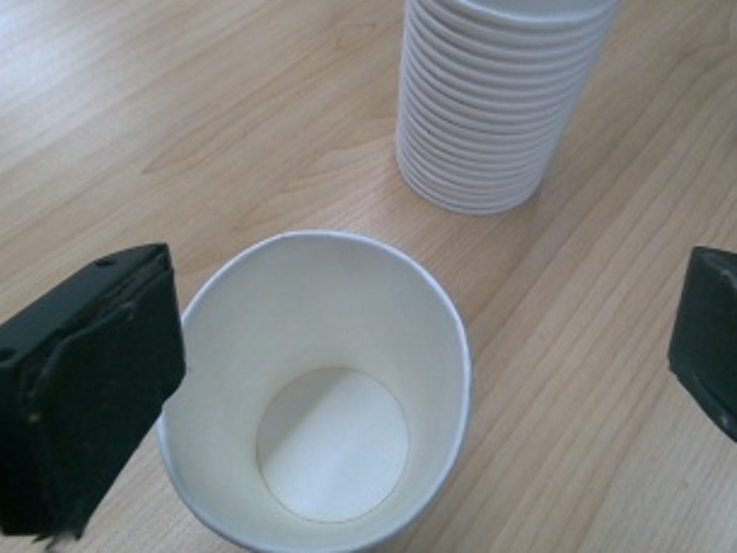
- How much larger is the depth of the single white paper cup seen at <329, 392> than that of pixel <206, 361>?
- 0.056m
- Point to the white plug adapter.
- not in the image
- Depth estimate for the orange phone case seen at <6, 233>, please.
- not in frame
